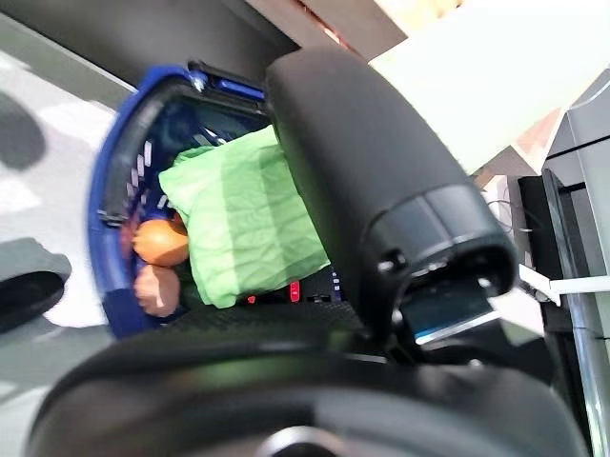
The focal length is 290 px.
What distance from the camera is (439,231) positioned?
0.156 feet

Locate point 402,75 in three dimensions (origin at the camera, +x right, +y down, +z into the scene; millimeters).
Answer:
(41, -60, 117)

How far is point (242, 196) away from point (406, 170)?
8.0 centimetres

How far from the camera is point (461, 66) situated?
4.68 inches

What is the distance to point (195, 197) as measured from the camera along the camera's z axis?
0.397 feet

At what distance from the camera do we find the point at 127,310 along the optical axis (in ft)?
0.76

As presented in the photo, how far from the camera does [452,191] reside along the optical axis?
50mm

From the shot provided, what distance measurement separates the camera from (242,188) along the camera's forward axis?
0.12 meters

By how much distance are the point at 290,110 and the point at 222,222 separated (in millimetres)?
58

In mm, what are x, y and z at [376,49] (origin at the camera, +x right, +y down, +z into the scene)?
(74, -175, 293)

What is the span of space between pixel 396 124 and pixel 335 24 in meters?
0.29

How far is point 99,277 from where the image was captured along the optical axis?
22.2 centimetres

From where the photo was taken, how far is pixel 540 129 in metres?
0.37

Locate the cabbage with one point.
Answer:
(495, 86)

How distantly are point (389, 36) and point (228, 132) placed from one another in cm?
20.2
